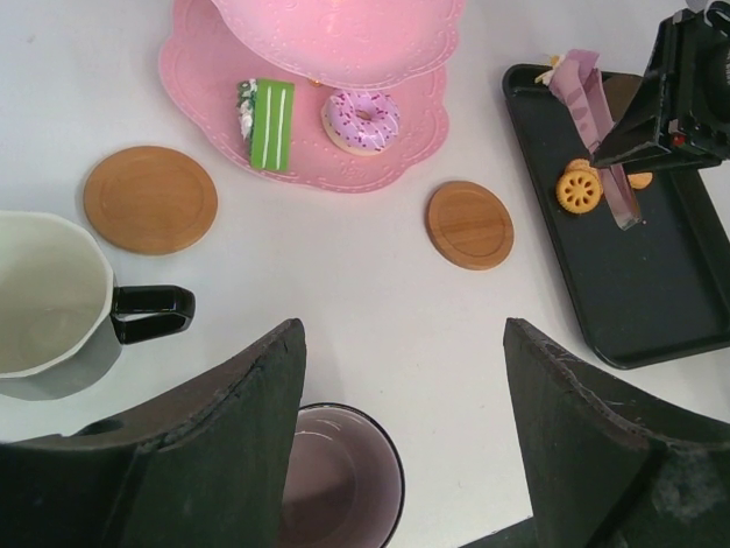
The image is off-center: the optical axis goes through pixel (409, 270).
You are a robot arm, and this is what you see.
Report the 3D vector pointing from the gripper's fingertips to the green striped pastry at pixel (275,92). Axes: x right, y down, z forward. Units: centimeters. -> -10.4, -15.6, 24.1
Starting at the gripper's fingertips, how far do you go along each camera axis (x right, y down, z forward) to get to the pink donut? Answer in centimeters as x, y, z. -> -4.2, -15.5, 29.7
